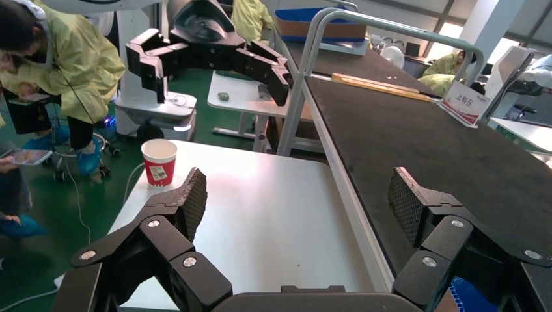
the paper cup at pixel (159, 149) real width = 69 mm.
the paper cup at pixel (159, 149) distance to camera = 667 mm.
